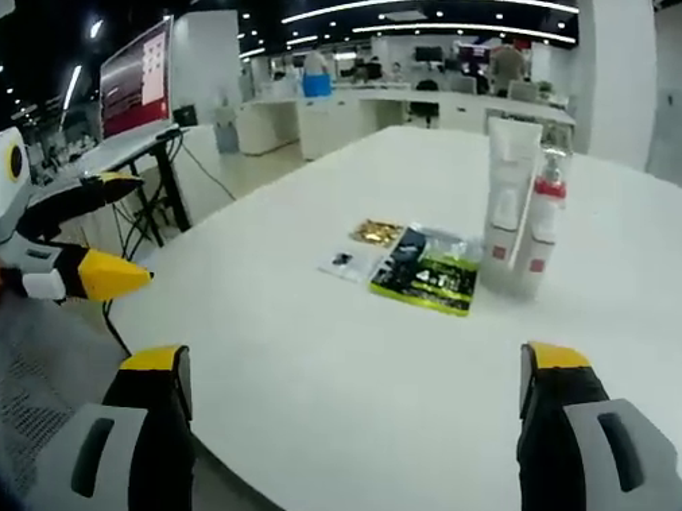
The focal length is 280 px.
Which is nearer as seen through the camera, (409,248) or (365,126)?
(409,248)

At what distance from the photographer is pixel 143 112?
0.450 metres

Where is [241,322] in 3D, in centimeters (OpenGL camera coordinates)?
(-11.3, -7.8, -30.6)

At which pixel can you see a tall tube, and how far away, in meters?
(508, 205), 0.255 meters

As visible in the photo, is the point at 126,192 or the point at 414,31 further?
the point at 414,31

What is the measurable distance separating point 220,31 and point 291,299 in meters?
5.064

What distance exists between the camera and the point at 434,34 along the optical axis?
13.746 feet

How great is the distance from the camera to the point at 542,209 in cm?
23.6

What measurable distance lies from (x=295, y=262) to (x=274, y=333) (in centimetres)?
12.5

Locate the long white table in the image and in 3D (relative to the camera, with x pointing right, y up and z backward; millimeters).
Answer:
(365, 364), at (22, -103, -254)

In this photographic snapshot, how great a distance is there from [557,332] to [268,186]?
612 mm

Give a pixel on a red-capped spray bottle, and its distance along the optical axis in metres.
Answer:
[543, 227], 0.237 metres

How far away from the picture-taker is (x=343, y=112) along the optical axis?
2.611m

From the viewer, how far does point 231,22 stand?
331.0 centimetres

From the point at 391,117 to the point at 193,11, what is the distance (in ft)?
12.837

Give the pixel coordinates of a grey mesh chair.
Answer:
[28, 378]

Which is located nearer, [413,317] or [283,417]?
[283,417]

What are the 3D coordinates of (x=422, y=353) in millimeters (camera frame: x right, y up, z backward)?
(77, -96, -256)

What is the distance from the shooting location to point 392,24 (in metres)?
4.276

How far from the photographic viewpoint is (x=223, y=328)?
30.1 centimetres

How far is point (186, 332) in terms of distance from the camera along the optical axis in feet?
0.967
